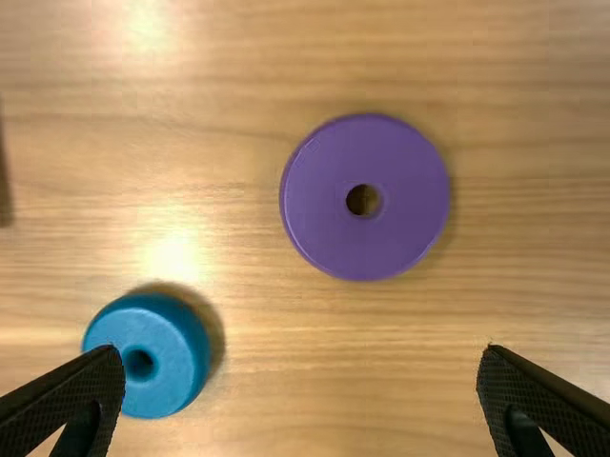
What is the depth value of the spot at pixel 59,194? Approximately 0.199 metres
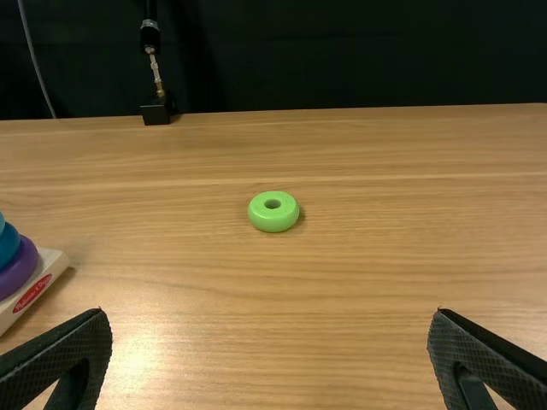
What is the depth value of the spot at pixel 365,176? Approximately 0.415 metres
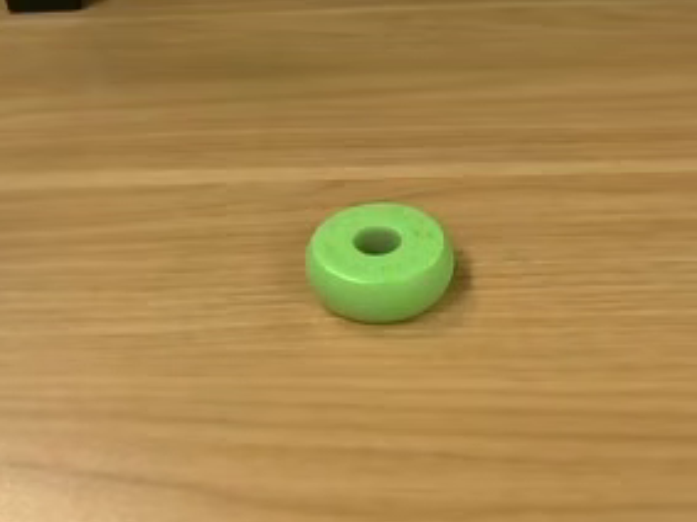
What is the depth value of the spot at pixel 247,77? Approximately 0.494 metres
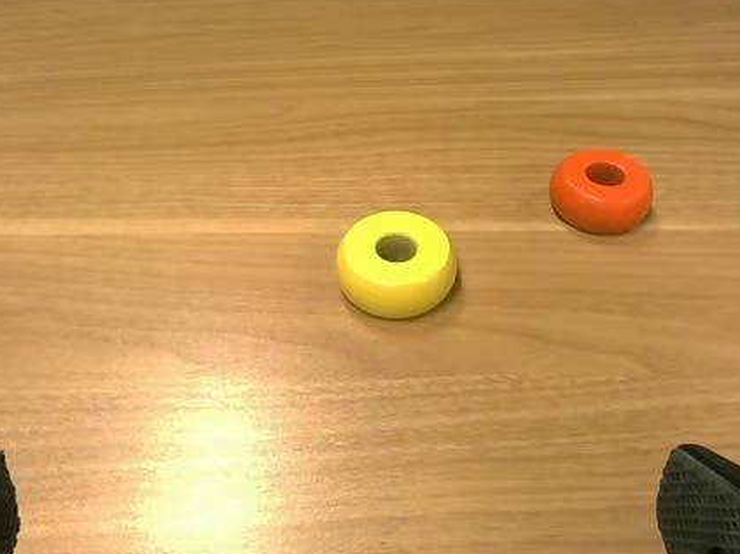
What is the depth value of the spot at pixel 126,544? Approximately 0.211 metres
